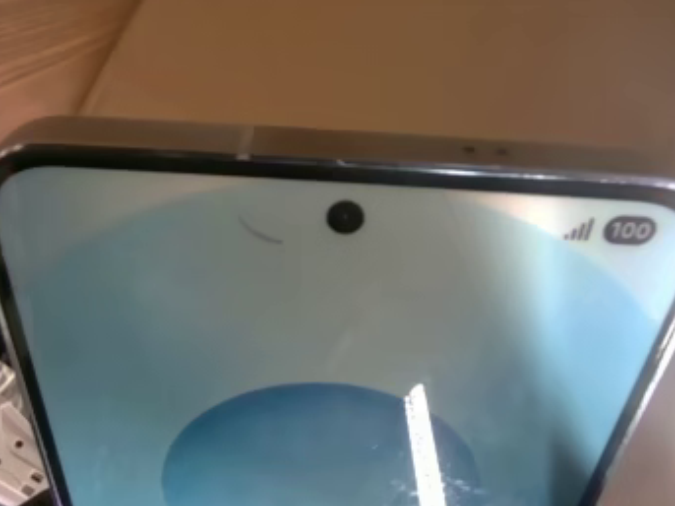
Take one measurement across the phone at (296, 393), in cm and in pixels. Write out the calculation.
Real size ≈ 7.5 cm
Opposite edges: (23, 379), (638, 412)
Size in the image = sqrt((638 - 23)^2 + (412 - 379)^2) = 616 px
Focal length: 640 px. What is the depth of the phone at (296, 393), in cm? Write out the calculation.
Distance = focal length * real size / size in the image = 640 * 7.5 / 616 = 7.8 cm
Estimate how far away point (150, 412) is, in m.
0.079
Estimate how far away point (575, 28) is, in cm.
77.5
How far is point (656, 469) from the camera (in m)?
2.546
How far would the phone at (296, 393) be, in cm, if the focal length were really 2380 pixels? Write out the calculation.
Distance = focal length * real size / size in the image = 2380 * 7.5 / 616 = 29.0 cm
